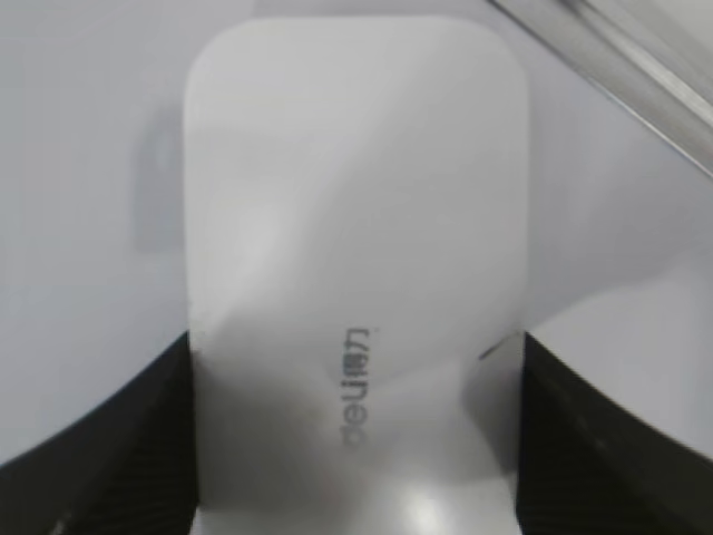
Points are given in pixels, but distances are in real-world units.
Prompt: Distance of pixel x=17, y=77 relative to pixel x=351, y=436? Reply in plain English.
Response: Around 4.0 inches, point to point.

Prompt: how far away is pixel x=684, y=394 from pixel x=655, y=488
Reply in plain English.
Response: Estimated: 3.9 inches.

Prompt: From the camera, how far is pixel x=684, y=394? Reply in plain English.
Response: Maybe 5.8 inches.

Prompt: which is nearer, pixel x=145, y=509 or pixel x=351, y=436
Reply in plain English.
Response: Pixel x=145, y=509, I think.

Prompt: Is pixel x=259, y=440 nearer than 2.5 inches to the camera or not?
Response: No

Prompt: Can you tell me whether pixel x=576, y=182 or pixel x=655, y=488 is closer to the camera? Reply in plain English.
Response: Pixel x=655, y=488 is the nearer one.

Prompt: depth from camera for pixel x=17, y=77
Reply in plain English.
Response: The camera is 4.6 inches from pixel x=17, y=77.

